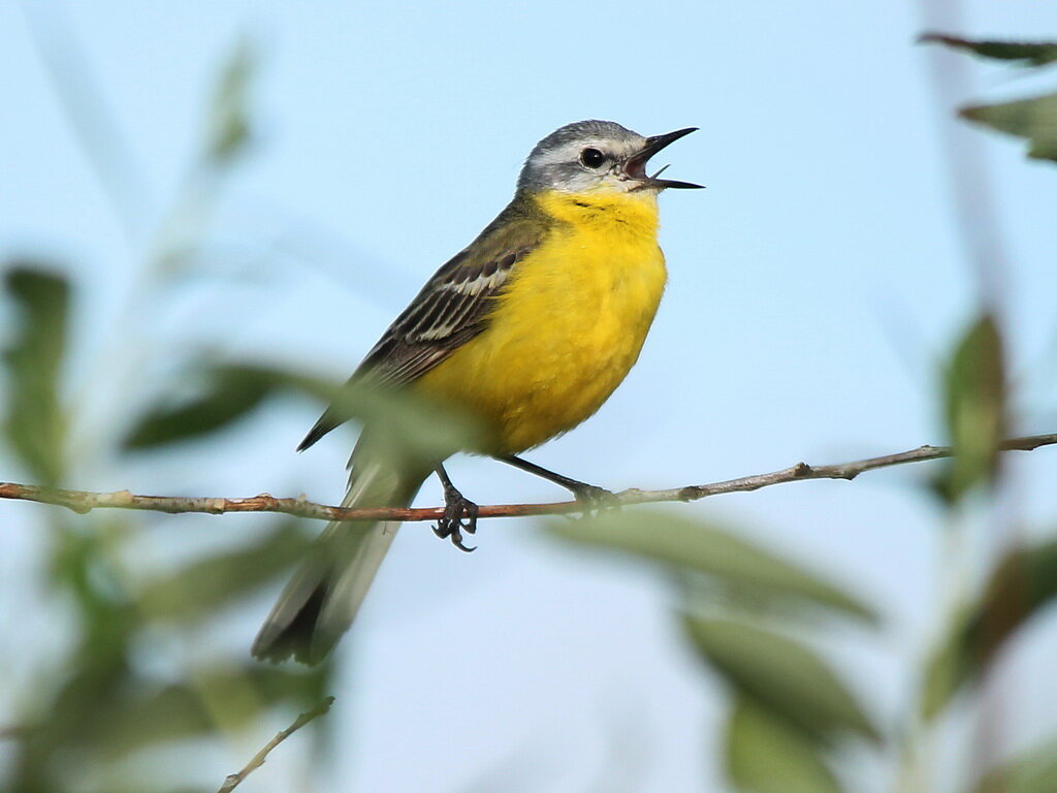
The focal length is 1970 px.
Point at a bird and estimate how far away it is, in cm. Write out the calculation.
Location: (497, 356)
Edges: (273, 661), (687, 128)
Span in the image = √((687 - 273)² + (661 - 128)²) = 675 px
Real span ≈ 14.5 cm
Depth = focal length × real span / span in the image = 1970 × 14.5 / 675 = 42.3 cm
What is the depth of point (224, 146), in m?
0.21
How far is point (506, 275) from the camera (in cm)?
43.4
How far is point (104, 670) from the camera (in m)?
0.19
